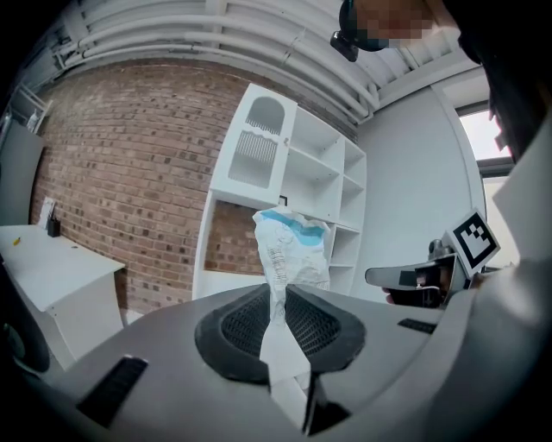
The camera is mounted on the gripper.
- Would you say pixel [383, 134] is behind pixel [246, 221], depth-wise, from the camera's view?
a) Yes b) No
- a
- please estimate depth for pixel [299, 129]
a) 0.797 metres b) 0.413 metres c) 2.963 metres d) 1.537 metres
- a
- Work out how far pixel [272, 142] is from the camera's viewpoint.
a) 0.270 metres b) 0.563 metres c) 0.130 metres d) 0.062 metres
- b
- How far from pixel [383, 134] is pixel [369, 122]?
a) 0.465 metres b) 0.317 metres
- b
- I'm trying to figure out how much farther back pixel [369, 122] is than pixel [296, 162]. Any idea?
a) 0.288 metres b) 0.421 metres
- b
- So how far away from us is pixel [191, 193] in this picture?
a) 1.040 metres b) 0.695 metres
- b
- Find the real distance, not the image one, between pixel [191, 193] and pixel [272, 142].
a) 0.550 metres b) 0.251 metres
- a
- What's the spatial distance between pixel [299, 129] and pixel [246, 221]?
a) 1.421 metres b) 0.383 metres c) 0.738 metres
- c
